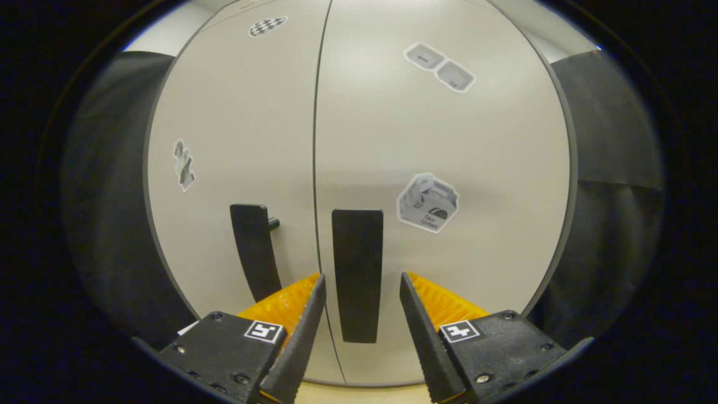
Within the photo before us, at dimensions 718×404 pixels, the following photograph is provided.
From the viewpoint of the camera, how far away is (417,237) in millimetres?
154

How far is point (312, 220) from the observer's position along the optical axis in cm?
16.0

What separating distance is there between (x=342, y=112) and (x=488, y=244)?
0.18 metres

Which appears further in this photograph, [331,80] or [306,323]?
[331,80]

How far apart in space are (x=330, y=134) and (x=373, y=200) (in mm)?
66

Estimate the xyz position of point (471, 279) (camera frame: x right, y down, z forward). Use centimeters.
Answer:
(10.8, 8.5, 15.8)

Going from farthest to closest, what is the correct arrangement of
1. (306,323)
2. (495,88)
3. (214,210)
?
(214,210)
(495,88)
(306,323)

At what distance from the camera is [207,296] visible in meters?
0.20

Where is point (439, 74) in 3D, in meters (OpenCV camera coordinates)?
(0.067, -0.121, 0.127)

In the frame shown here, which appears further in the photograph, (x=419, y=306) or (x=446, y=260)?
(x=446, y=260)

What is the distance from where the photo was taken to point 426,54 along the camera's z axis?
0.404 ft

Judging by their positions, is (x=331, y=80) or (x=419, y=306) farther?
(x=331, y=80)

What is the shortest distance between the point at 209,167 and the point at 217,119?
0.06 m

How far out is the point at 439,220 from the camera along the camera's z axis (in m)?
0.15

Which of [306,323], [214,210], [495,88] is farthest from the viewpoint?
[214,210]

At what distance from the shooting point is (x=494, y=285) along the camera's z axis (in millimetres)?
158

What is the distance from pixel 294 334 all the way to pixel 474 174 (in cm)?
16.7

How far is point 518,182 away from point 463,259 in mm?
92

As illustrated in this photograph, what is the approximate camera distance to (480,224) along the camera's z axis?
0.483ft

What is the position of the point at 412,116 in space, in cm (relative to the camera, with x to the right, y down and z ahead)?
(4.1, -7.4, 13.7)

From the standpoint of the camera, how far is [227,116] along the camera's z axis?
15.0 centimetres

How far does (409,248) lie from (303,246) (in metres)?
0.09

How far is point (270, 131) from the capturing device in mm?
150
